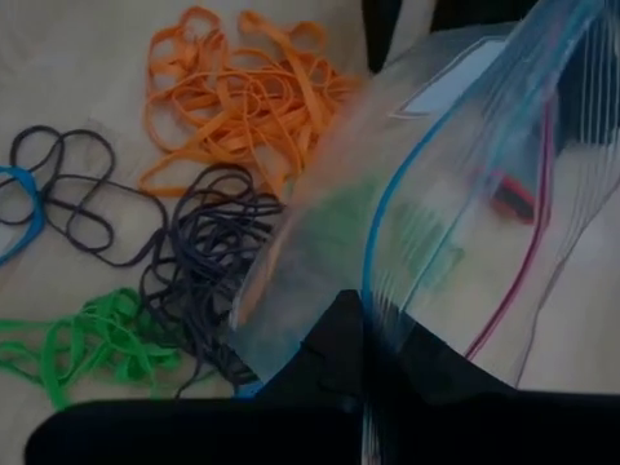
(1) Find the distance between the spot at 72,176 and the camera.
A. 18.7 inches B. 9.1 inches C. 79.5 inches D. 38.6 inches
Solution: B.
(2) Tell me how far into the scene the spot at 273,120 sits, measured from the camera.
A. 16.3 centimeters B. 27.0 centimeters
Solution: B.
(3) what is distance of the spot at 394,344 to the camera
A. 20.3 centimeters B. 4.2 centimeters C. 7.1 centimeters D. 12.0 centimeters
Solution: C.
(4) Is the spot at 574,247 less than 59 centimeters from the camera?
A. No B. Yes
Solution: B.
